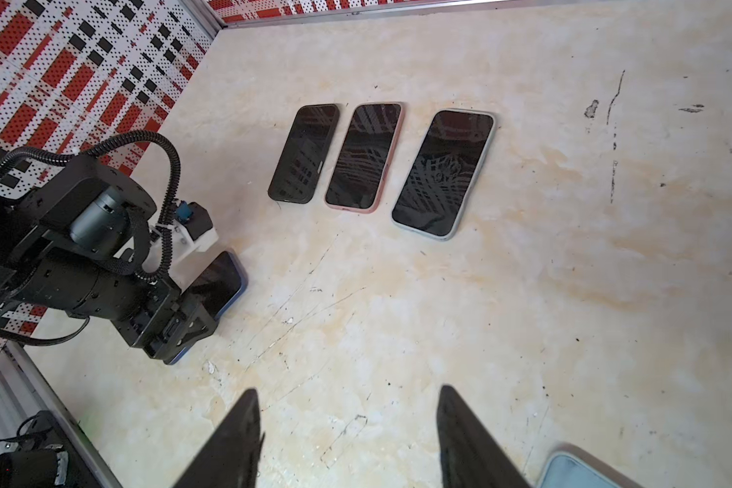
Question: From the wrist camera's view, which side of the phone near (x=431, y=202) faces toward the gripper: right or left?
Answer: left

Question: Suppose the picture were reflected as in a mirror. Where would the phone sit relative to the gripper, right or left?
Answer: left

